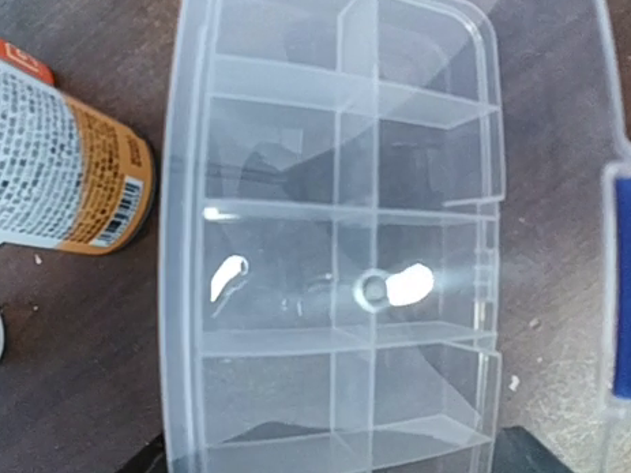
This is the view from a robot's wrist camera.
A straight line from the surface at (101, 98) to the surface at (97, 32) would be 39 mm long.
In camera coordinates, the surface at (574, 107) has a depth of 129 mm.
Looking through the camera, the surface at (575, 220) is about 126 mm away.
